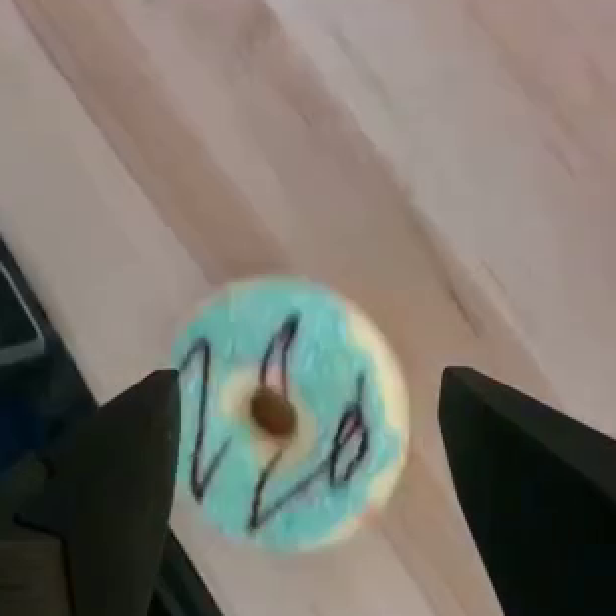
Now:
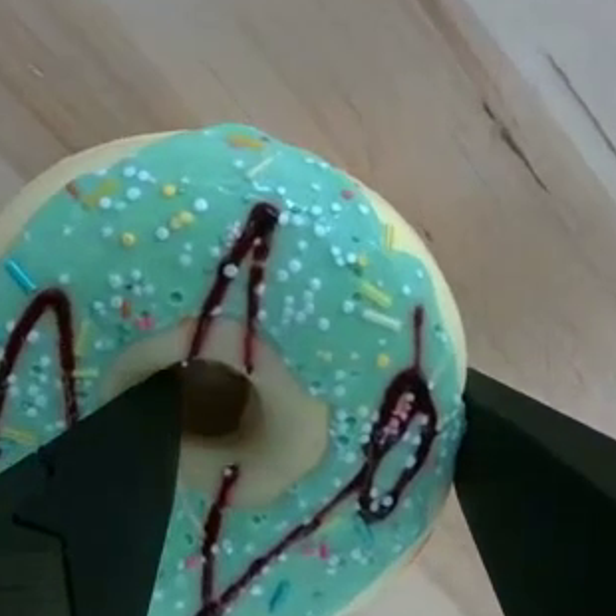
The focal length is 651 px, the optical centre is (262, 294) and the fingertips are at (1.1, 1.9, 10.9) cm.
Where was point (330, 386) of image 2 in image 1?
[317, 406]
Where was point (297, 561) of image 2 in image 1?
[299, 503]
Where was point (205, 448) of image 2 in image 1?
[268, 437]
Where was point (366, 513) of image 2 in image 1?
[332, 482]
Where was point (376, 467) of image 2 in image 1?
[337, 454]
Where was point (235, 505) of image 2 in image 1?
[276, 469]
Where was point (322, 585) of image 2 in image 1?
[311, 519]
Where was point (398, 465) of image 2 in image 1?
[348, 456]
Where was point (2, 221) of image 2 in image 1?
[195, 308]
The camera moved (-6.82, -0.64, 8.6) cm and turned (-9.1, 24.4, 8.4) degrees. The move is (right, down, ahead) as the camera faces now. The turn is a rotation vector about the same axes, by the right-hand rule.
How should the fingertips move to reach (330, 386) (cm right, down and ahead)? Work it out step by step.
Same point in image 1: (317, 406)
Lens distortion: small
Corrected for the turn = (317, 406) rotated by (9.1, -24.4, -8.4) degrees = (41, 315)
Disparity in x = 41 − 330 = -289 px
Pixels from centre = 41 − 262 = -221 px
Depth = (focal length × move right − pixels from centre × move ahead) / disparity = (651 × (-6.82) − (-221) × 8.6) / (-289) = (-4439.82 − (-1900.6)) / (-289) = -2539.22 / (-289) = 8.8 cm
Right of the camera = (x − centre x) × depth / focal length = (330 − 262) × 8.8 / 651 = 0.9 cm
Down from the camera = (y − centre y) × depth / focal length = (386 − 294) × 8.8 / 651 = 1.2 cm
From the fingertips = (right, down, depth) − fingertips = (0.9, 1.2, 8.8) − (1.1, 1.9, 10.9) = (-0.2, -0.7, -2.1) cm
Between the fingers? maybe
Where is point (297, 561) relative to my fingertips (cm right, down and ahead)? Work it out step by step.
Same point in image 1: (299, 503)
Lens distortion: small
Corrected for the turn = (299, 503) rotated by (9.1, -24.4, -8.4) degrees = (39, 415)
Disparity in x = 39 − 297 = -258 px
Pixels from centre = 39 − 262 = -223 px
Depth = (focal length × move right − pixels from centre × move ahead) / disparity = (651 × (-6.82) − (-223) × 8.6) / (-258) = (-4439.82 − (-1917.8)) / (-258) = -2522.02 / (-258) = 9.8 cm
Right of the camera = (x − centre x) × depth / focal length = (297 − 262) × 9.8 / 651 = 0.5 cm
Down from the camera = (y − centre y) × depth / focal length = (561 − 294) × 9.8 / 651 = 4.0 cm
From the fingertips = (right, down, depth) − fingertips = (0.5, 4.0, 9.8) − (1.1, 1.9, 10.9) = (-0.6, 2.1, -1.1) cm
Between the fingers? maybe
